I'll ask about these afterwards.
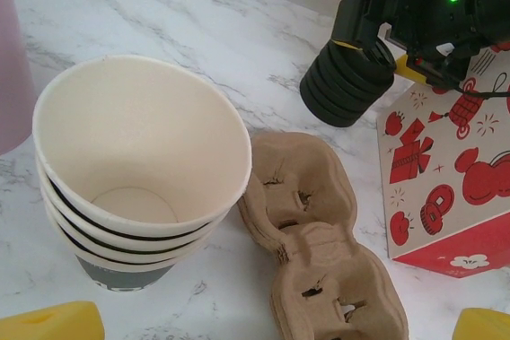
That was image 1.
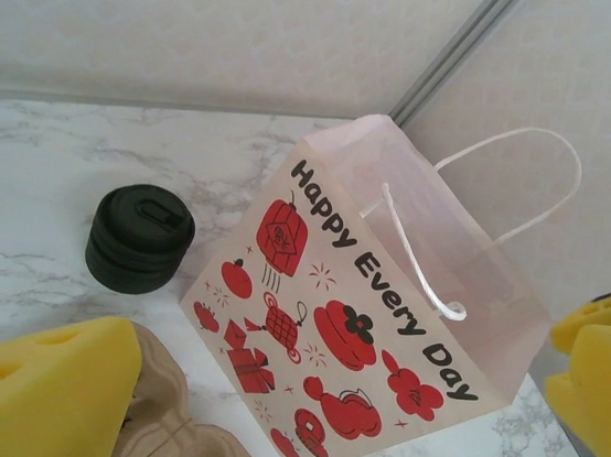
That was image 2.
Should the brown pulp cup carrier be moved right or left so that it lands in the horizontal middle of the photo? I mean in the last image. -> right
